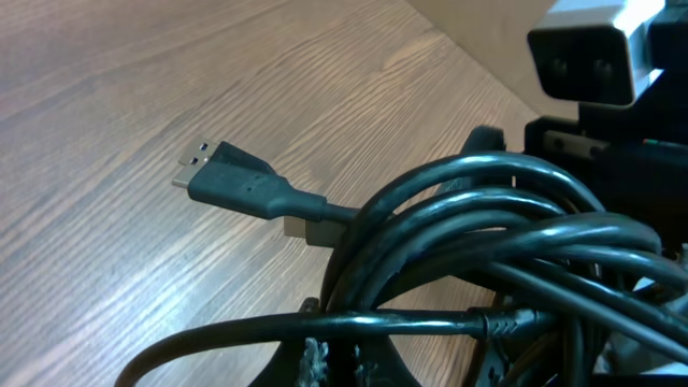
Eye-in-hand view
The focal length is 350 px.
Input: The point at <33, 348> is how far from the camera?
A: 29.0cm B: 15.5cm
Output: A
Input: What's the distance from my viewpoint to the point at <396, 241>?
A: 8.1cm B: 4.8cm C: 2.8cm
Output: A
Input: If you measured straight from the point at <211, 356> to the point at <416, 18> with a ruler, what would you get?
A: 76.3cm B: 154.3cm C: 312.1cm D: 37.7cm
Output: A
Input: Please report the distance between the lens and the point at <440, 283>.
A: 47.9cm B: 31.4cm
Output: A
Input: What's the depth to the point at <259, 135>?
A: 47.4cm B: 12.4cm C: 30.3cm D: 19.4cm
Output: A
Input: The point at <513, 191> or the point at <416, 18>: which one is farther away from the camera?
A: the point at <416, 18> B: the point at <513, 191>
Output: A
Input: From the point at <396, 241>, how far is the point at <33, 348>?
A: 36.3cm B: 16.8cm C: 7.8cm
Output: A
